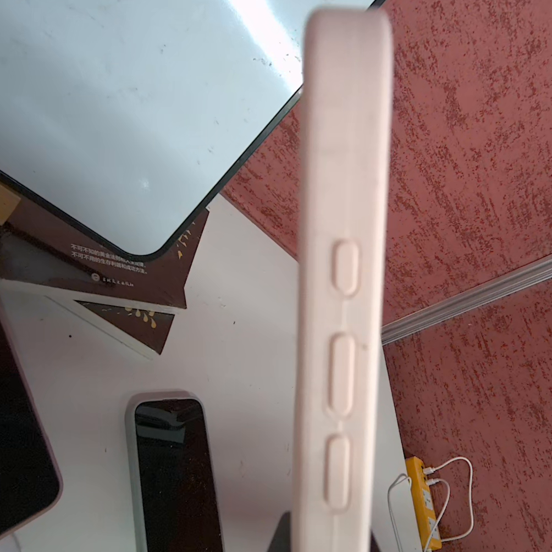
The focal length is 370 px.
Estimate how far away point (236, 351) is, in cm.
44.5
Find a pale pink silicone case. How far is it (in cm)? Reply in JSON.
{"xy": [346, 101], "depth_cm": 4.7}
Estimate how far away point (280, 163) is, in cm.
54.4
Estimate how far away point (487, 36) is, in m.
0.432
